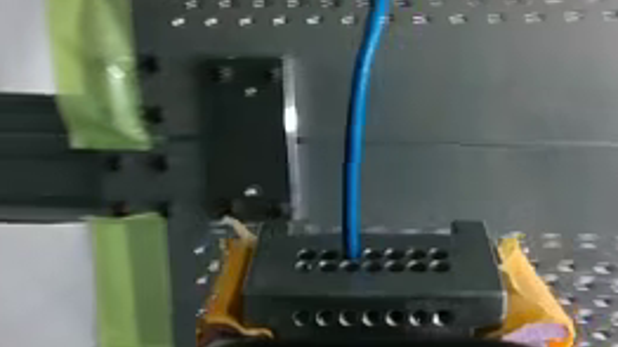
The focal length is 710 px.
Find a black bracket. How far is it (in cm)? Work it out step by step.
Pixel: (251, 114)
Edges: (246, 60), (254, 220)
Apparent size = sqrt((254 - 246)^2 + (220 - 60)^2) = 160 px
Physical size ≈ 9.5 cm
Distance = focal length * physical size / apparent size = 710 * 9.5 / 160 = 42.2 cm
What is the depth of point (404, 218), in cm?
41.6
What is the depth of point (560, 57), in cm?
38.2
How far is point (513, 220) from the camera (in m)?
0.41
